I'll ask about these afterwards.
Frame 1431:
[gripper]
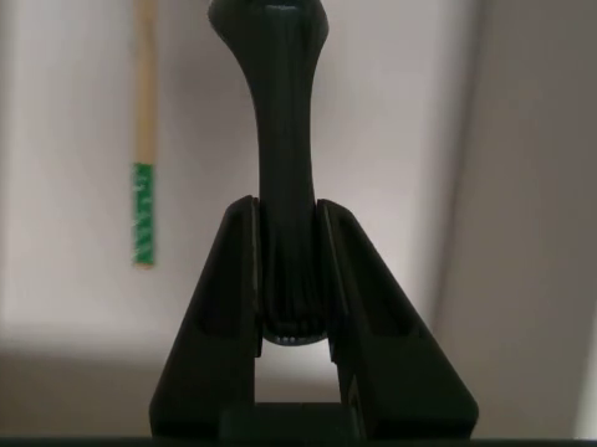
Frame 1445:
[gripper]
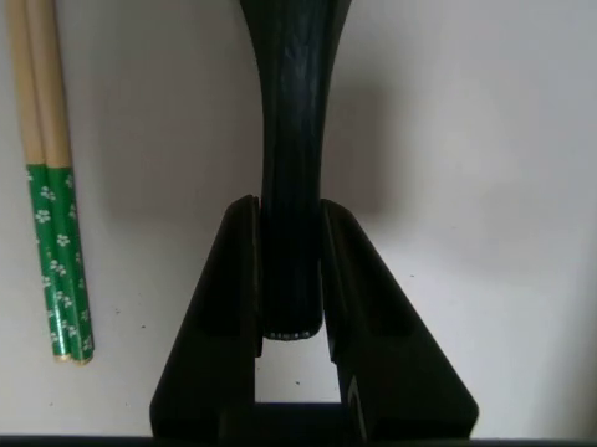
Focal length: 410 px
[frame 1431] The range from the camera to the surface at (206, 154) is 299mm.
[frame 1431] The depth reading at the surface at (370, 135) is 316mm.
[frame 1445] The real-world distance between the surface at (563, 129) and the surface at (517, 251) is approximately 50mm.
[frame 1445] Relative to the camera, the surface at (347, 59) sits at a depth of 142mm.
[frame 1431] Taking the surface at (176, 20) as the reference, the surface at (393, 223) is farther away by 44mm.
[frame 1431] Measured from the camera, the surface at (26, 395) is 303mm away.
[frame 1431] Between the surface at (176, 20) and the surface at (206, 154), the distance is 98mm.
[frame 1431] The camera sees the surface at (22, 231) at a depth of 281mm.
